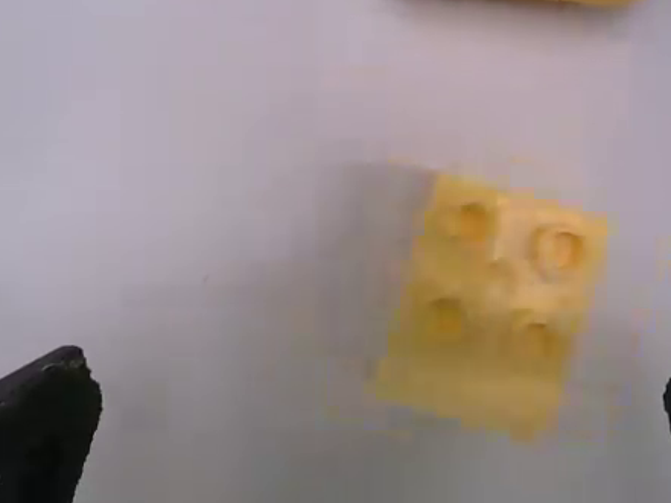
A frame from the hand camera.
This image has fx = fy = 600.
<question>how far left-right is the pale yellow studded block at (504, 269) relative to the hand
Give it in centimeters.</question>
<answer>2.2 right</answer>
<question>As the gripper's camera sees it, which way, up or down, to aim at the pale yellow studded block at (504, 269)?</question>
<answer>up</answer>
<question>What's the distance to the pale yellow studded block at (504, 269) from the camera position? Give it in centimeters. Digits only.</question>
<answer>10.4</answer>
